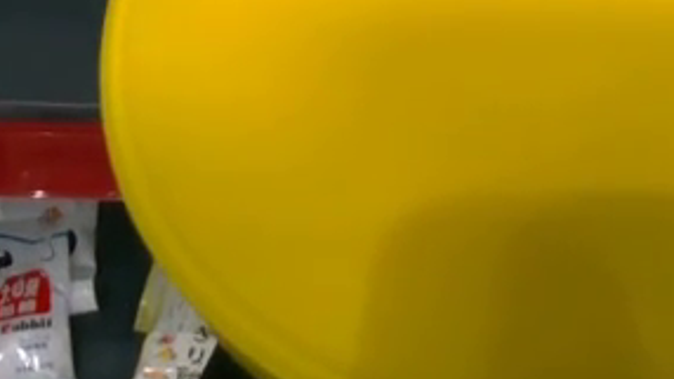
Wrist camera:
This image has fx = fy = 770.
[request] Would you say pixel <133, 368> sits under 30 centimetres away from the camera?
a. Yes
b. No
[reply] b
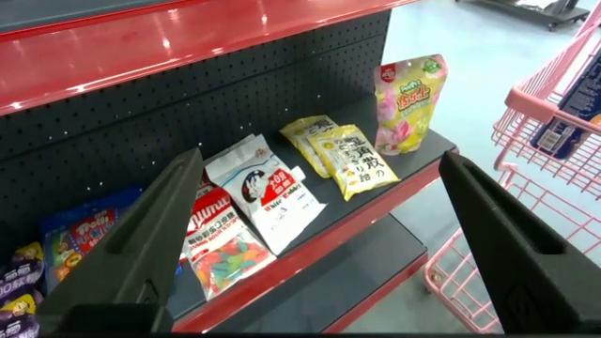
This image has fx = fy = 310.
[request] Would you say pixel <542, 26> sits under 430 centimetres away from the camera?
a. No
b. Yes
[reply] b
